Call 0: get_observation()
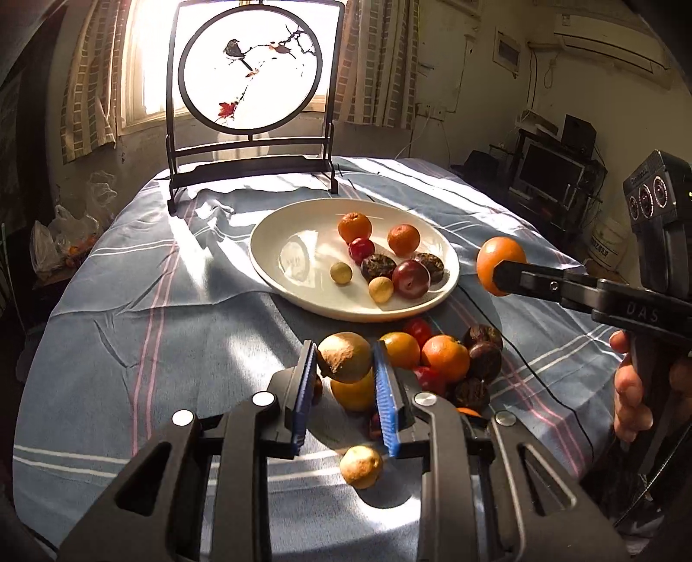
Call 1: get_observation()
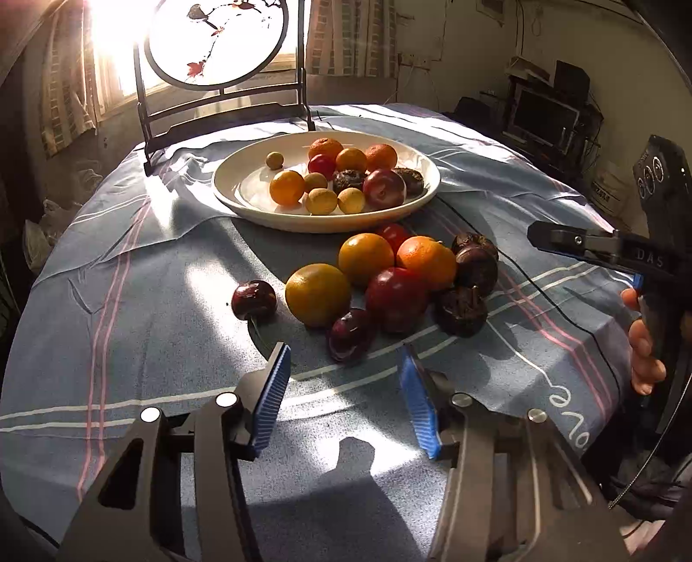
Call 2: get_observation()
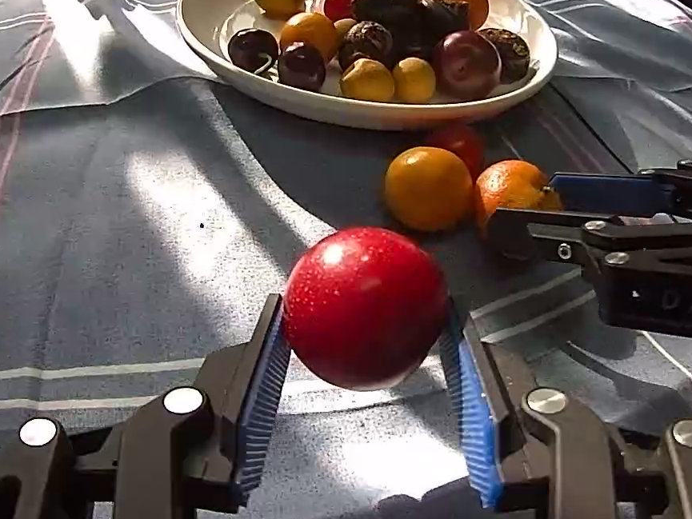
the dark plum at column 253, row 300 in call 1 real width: 28 mm
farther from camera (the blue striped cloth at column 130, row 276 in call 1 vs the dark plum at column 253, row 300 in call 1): the blue striped cloth
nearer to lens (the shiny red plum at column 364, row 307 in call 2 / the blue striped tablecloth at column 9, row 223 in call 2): the shiny red plum
